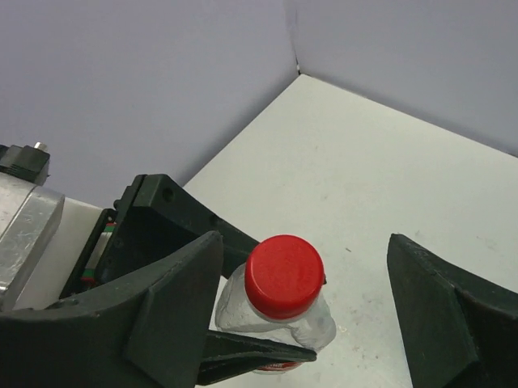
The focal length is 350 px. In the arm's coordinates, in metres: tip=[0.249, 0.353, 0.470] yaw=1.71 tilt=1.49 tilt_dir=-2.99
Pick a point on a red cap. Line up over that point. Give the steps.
Red cap: pixel (286, 274)
Spot straight below the gripper: (356, 383)
Error right in the picture ~ -0.006 m
Error up in the picture ~ -0.018 m (as if seen from straight overhead; perspective puts the point's pixel above the landing spot)
Picture right, in the arm's axes = (cos(yaw), sin(yaw)) = (cos(1.71), sin(1.71)) = (-0.139, 0.990)
Picture up, in the arm's axes = (-sin(yaw), cos(yaw)) = (-0.990, -0.139)
Move = error right * picture right + error up * picture up = -0.006 * (-0.139, 0.990) + (-0.018) * (-0.990, -0.139) = (0.019, -0.003) m
Goal = tip + move = (0.249, 0.353) + (0.019, -0.003) = (0.268, 0.350) m
Distance to move = sqrt(0.019**2 + (-0.003)**2) = 0.019 m
Lined up already (within 0.02 m)? 0.019 < 0.02, so yes
